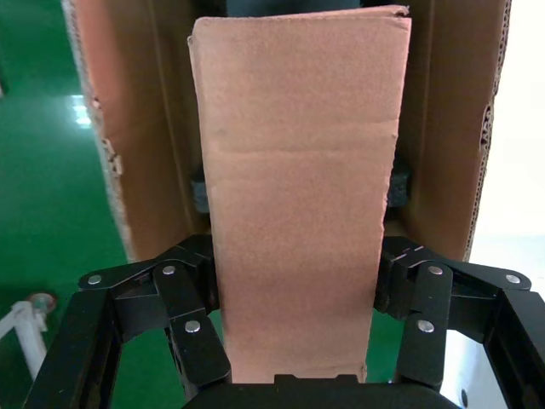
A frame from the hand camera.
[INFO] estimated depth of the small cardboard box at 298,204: 11.8cm
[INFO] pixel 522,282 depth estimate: 11.4cm
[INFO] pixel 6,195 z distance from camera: 102.0cm
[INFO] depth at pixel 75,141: 93.4cm
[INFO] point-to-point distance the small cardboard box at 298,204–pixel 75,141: 97.7cm
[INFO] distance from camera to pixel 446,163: 34.3cm
